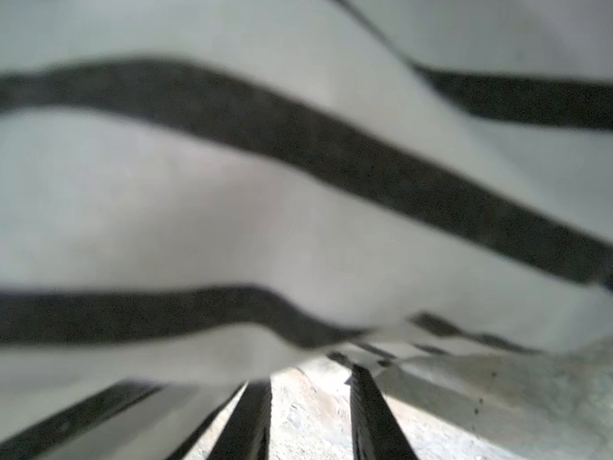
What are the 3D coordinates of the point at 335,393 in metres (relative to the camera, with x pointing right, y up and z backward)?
(0.010, -0.053, -0.108)

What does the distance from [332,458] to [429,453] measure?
0.136 ft

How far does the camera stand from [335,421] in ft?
0.37

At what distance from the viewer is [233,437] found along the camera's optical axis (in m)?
0.07

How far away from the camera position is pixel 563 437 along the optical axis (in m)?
0.07

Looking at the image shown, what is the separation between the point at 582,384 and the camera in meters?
0.07

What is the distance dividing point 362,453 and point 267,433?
0.03m

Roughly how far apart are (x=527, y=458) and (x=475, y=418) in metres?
0.01

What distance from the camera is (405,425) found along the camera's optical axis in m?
0.10

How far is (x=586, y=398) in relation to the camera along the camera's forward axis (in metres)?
0.07

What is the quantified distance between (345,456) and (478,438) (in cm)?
5.2

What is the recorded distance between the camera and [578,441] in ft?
0.24

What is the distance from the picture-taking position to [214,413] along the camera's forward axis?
0.13 meters

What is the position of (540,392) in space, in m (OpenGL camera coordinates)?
(0.056, -0.036, -0.075)

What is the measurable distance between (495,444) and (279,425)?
8.0 centimetres

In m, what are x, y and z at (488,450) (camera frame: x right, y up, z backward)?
(0.050, -0.056, -0.086)

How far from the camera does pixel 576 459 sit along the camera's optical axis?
7.5 centimetres
